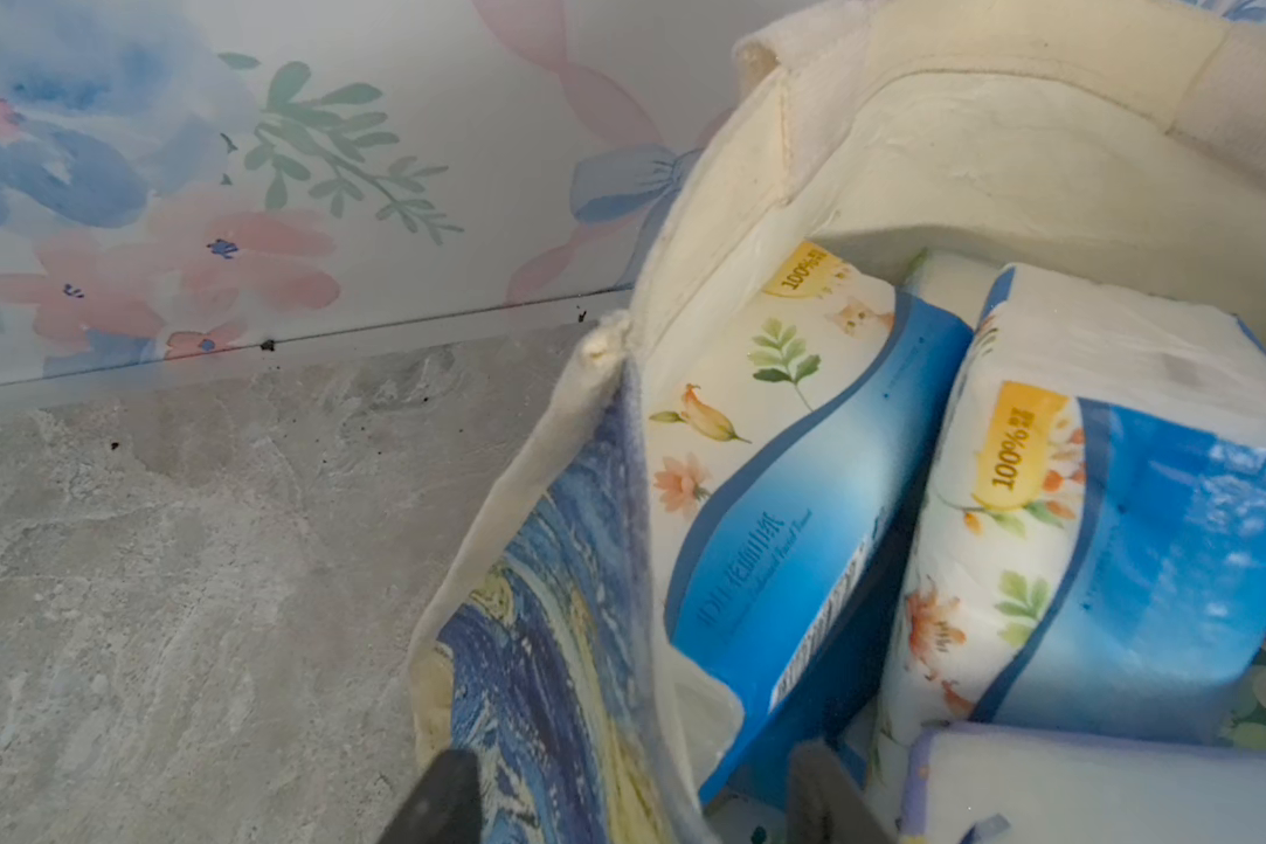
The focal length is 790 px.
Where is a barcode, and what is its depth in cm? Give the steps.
Position in the image: (836, 602)
Endpoints: (773, 707), (871, 544)
Span in pixels = √((871 - 773)² + (707 - 544)²) = 190 px
Actual span ≈ 4.4 cm
Depth = focal length · actual span / span in pixels = 790 · 4.4 / 190 = 18.3 cm
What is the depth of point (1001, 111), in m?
0.251
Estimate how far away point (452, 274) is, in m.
0.429
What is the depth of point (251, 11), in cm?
28.3
